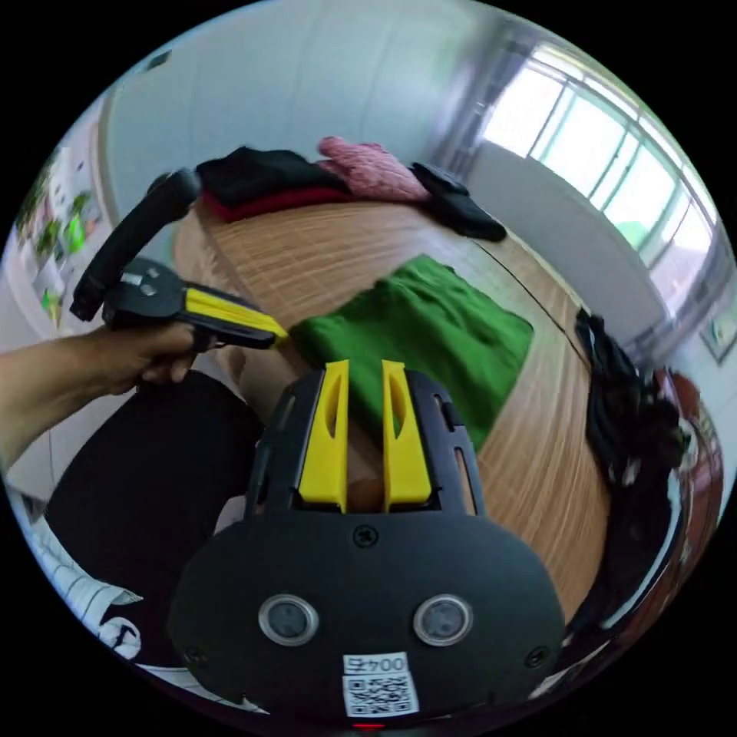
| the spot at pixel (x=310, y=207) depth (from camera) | 520 mm. |
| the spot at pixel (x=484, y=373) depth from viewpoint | 310 mm. |
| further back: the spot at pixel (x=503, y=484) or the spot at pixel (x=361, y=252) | The spot at pixel (x=361, y=252). |
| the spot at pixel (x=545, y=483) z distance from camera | 296 mm. |
